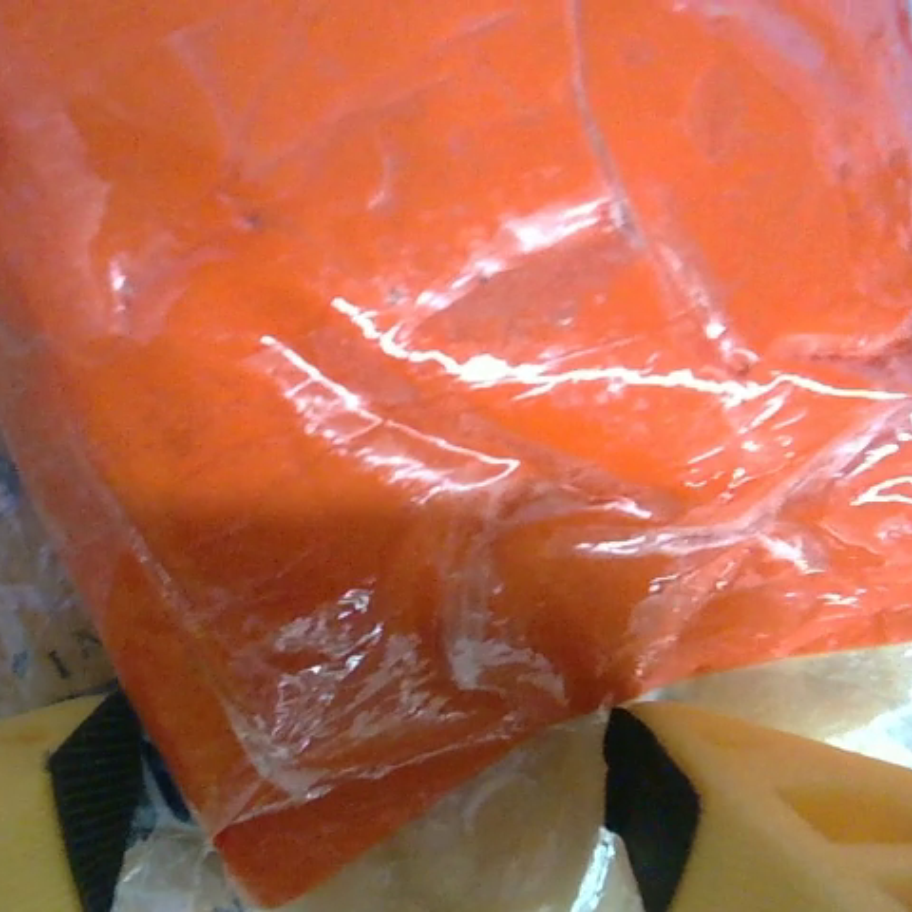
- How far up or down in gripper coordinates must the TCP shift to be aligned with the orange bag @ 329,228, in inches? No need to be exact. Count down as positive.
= -2
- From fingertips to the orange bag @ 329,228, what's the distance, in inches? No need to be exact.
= 2
